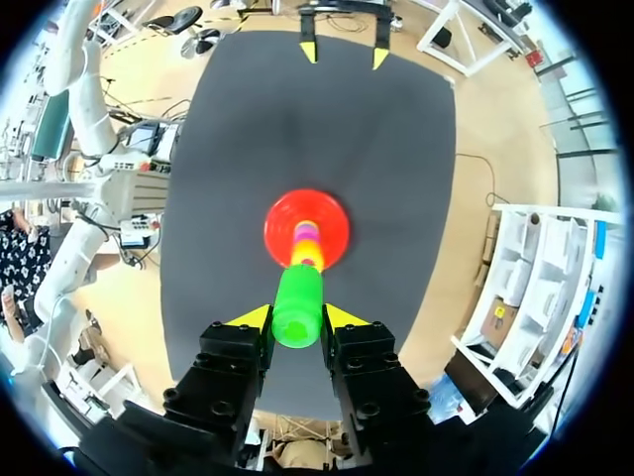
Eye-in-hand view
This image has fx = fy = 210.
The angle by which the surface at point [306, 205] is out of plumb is 86 deg.
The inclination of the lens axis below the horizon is 81 deg.
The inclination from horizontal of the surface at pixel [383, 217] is 0 deg.
